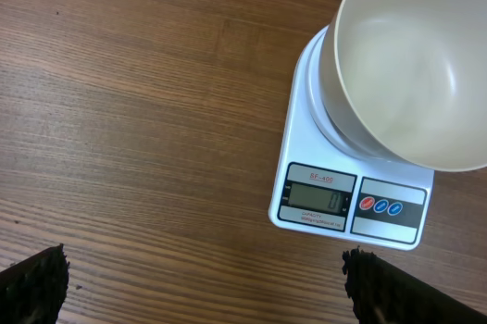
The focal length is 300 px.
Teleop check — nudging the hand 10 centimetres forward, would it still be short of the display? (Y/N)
Y
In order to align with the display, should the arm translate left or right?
right
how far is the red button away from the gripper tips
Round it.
around 24 centimetres
